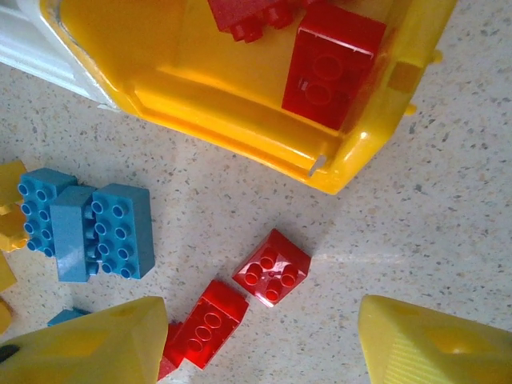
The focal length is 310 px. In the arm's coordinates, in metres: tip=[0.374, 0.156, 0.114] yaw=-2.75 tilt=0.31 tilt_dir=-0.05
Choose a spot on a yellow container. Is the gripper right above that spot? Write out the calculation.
Yellow container: pixel (240, 104)
Where the gripper would land: (309, 199)
Offset right in the picture ≈ -0.029 m
Offset up in the picture ≈ 0.056 m
Picture right, in the arm's axes = (cos(yaw), sin(yaw)) = (cos(-2.75), sin(-2.75)) = (-0.924, -0.382)
Picture up, in the arm's axes = (-sin(yaw), cos(yaw)) = (0.382, -0.924)
Move = offset right × picture right + offset up × picture up = -0.029 × (-0.924, -0.382) + 0.056 × (0.382, -0.924) = (0.048, -0.041) m
Goal = tip + move = (0.374, 0.156) + (0.048, -0.041) = (0.422, 0.115) m
Distance to move = √(0.048² + (-0.041)²) = 0.063 m
Lined up (within 0.02 m)? 0.063 ≥ 0.02, so no
